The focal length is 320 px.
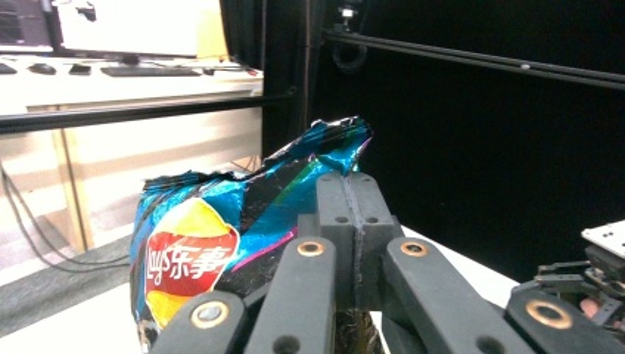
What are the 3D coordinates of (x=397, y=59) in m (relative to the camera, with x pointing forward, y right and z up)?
(1.398, 0.370, 0.515)

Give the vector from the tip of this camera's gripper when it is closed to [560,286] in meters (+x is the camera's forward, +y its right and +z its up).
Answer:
(0.278, 0.297, -0.128)

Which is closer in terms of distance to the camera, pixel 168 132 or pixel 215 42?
pixel 168 132

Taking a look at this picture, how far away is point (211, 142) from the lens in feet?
5.801

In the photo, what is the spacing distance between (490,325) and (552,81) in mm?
1353

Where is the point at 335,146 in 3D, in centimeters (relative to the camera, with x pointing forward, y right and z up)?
(14.2, 1.0, 1.4)

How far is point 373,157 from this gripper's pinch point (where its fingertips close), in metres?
1.506

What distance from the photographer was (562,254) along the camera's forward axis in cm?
119.3

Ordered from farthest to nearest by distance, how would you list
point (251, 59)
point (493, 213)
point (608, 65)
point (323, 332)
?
1. point (251, 59)
2. point (493, 213)
3. point (608, 65)
4. point (323, 332)

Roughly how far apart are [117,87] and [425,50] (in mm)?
1234

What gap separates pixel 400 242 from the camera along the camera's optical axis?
0.075 m

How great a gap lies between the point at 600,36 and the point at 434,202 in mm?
799

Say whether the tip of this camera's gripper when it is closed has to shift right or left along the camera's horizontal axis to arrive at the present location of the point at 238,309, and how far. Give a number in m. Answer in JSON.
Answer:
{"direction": "left", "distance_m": 0.023}

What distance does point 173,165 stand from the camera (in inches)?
63.99

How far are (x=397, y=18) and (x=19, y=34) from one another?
1517mm

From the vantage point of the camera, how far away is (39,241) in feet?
4.005

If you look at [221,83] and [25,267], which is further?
[221,83]

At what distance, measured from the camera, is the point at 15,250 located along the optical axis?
1.173m

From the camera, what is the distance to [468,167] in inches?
52.06

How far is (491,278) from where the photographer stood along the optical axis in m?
0.590

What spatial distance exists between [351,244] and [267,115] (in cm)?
143.6

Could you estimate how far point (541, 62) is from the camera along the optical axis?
1.099 m

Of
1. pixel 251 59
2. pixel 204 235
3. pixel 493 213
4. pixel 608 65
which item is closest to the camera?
pixel 204 235

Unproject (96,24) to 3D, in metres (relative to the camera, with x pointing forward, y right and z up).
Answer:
(1.411, -0.961, 0.680)

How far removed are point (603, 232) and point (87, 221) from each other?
1.638 meters

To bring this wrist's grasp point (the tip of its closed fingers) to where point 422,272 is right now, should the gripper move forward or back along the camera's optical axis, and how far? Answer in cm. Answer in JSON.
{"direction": "back", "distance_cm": 4.9}
